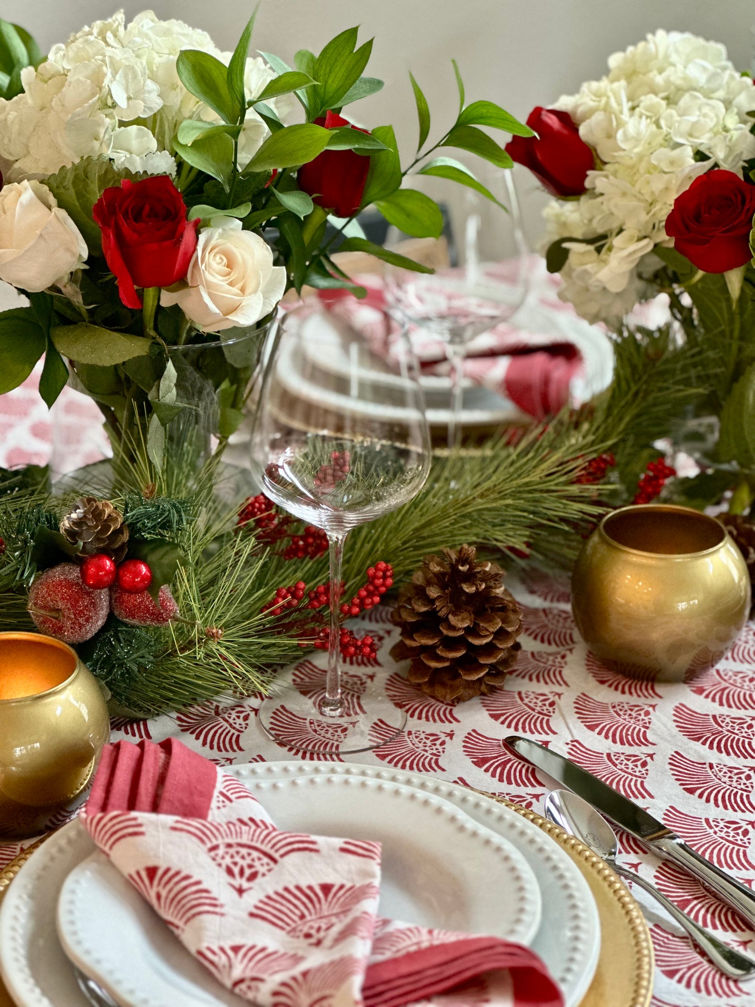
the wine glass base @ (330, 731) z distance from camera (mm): 844
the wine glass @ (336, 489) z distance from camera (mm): 838
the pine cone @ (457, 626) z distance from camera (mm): 864
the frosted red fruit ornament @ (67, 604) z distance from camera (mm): 759
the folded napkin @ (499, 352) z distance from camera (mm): 1288
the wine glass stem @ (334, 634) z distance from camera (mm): 843
